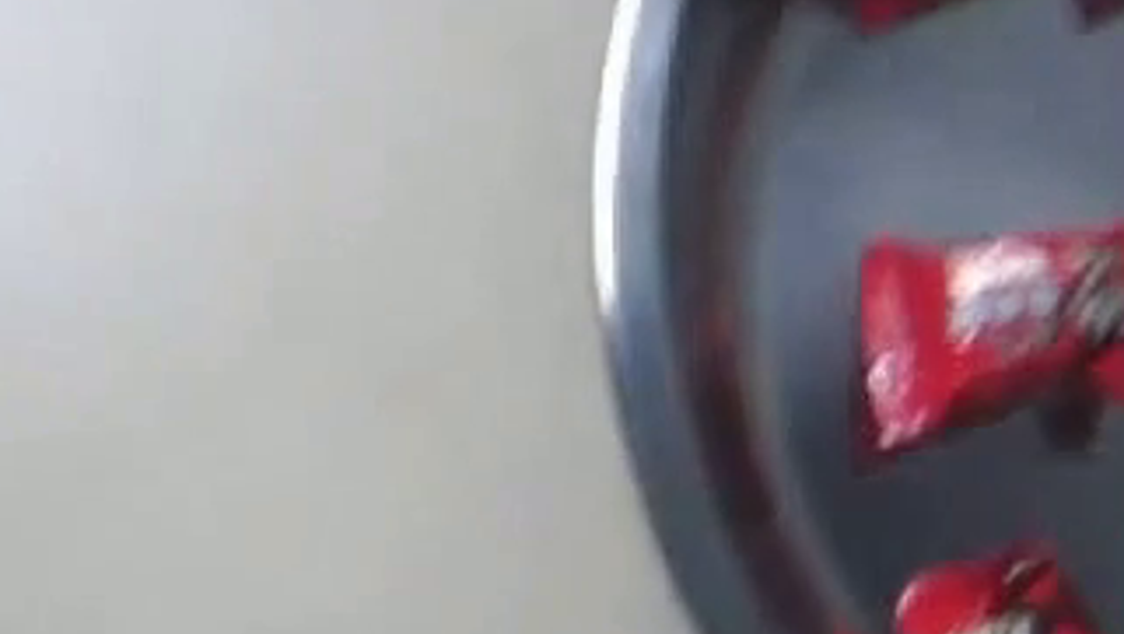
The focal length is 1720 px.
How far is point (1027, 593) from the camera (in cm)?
23.0
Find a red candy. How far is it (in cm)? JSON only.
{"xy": [996, 327], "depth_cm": 23.6}
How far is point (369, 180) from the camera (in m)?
0.262
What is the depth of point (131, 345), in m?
0.261
